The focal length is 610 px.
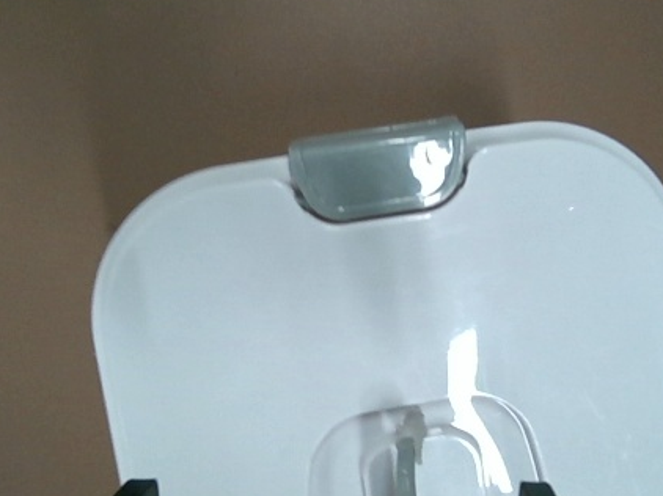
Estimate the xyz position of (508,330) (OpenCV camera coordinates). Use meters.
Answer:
(0.068, 0.032, 0.230)

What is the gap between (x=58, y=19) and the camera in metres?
0.379

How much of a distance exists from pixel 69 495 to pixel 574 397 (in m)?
0.323

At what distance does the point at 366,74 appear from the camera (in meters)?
0.378

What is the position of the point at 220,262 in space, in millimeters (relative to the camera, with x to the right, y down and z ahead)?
(-41, 6, 229)

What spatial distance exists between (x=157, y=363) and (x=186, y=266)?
39 mm

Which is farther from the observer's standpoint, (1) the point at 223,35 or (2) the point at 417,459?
(1) the point at 223,35

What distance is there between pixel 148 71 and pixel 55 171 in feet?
0.271

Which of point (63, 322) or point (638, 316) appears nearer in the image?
point (638, 316)

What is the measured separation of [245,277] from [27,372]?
0.233 metres

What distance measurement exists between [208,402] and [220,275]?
5.0 cm

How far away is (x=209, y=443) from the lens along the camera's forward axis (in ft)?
0.773

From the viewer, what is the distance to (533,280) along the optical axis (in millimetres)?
228

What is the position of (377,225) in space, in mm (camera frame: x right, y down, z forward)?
(17, -8, 227)

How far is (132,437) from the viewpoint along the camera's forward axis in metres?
0.236

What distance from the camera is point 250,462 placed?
23.6cm

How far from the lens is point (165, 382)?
0.234 m

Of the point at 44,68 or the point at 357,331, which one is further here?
the point at 44,68

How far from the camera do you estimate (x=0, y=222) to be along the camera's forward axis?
38.4cm

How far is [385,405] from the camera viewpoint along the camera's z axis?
23.3 centimetres

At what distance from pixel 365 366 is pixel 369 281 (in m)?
0.033
